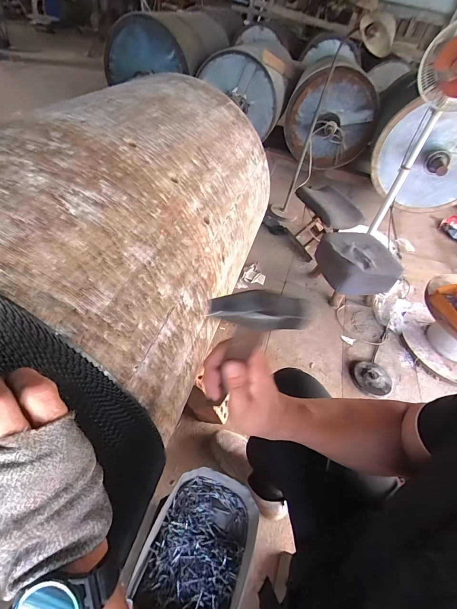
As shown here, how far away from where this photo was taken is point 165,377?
1.430 ft

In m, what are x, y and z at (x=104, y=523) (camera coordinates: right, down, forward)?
(-0.098, 0.173, 0.239)

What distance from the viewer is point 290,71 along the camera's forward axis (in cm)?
194.5

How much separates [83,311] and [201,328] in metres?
0.246

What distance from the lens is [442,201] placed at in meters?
1.791

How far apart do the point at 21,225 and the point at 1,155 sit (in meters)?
0.136

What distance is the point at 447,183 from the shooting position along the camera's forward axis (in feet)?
5.728

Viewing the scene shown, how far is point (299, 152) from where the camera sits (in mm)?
2186

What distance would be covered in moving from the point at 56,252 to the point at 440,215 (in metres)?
2.435

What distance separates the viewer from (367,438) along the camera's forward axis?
384 millimetres

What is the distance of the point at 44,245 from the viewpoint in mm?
341

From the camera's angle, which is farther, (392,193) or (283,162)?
(283,162)

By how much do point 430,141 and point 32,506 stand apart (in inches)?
83.27

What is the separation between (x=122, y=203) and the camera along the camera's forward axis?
1.447ft

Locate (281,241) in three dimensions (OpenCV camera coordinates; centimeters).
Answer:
(29.2, -34.7, 166.1)

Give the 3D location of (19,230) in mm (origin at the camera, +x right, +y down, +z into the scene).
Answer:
(-231, -81, 334)

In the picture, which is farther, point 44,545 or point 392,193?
point 392,193

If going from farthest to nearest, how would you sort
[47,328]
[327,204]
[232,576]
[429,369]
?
[327,204] > [429,369] > [232,576] > [47,328]

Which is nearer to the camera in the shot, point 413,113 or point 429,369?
point 429,369

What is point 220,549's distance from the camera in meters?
0.426

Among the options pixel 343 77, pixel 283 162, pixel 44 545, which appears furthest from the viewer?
pixel 283 162

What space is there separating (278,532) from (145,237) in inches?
31.70

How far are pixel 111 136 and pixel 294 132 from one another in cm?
188.8
